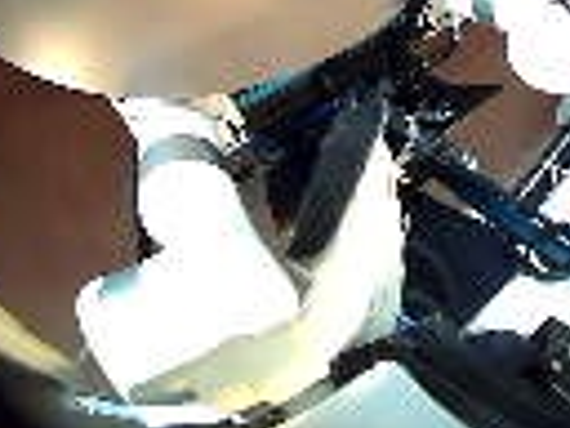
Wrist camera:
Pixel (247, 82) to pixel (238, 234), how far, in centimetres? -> 17.9
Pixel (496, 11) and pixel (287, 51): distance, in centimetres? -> 27.3
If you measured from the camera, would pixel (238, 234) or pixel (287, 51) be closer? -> pixel (238, 234)
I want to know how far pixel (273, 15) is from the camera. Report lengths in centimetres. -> 33.6
